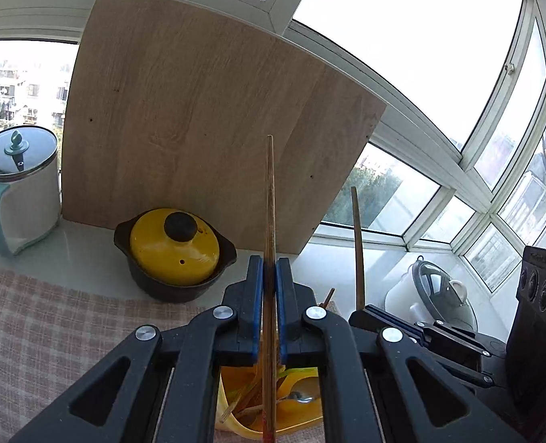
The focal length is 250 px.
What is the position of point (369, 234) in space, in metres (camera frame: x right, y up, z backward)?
(0.351, -0.051, -0.855)

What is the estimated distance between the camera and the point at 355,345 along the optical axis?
0.067 metres

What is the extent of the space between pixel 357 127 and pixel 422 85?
0.327 meters

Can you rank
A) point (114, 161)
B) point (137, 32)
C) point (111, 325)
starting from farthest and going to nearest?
point (114, 161)
point (111, 325)
point (137, 32)

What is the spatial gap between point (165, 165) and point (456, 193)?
1096mm

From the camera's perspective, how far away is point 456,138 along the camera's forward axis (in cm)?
70.8

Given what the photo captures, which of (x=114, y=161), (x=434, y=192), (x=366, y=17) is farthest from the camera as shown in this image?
(x=434, y=192)

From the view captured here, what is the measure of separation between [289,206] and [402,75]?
45.3 centimetres

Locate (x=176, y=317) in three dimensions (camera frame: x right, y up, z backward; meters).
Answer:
(-0.149, -0.154, -0.348)

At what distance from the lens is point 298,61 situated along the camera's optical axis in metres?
0.329

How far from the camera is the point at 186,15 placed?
23.4cm

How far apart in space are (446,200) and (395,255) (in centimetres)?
32.6

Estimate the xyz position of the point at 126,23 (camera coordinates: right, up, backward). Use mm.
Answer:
(-201, 266, -209)

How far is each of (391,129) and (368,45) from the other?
20.3 centimetres

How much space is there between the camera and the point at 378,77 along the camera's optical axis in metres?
0.460

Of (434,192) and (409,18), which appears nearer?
(409,18)

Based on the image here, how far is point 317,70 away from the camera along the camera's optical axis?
347mm

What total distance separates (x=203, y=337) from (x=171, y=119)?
0.347 metres

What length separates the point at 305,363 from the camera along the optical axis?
7.3 centimetres

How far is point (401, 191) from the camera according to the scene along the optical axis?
2.569 feet

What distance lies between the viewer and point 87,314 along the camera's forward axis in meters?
0.268

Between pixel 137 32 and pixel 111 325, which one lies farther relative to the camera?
pixel 111 325

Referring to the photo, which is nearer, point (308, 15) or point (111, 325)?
point (111, 325)
